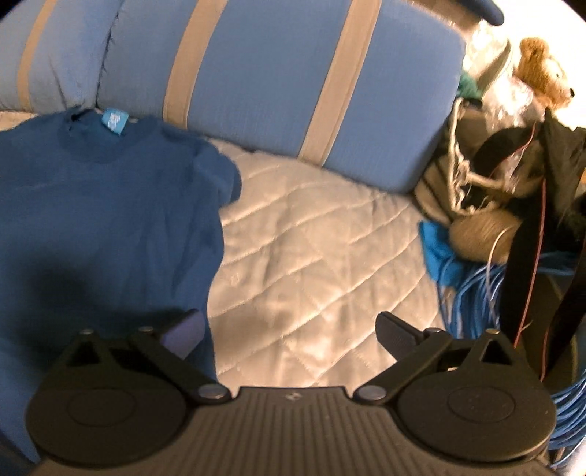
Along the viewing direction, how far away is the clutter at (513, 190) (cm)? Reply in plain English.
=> About 31.0 cm from the camera.
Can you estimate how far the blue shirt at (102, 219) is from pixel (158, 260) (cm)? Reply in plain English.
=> Looks like 7.1 cm.
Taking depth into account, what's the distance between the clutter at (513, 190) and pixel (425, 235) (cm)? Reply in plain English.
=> Approximately 17.1 cm.
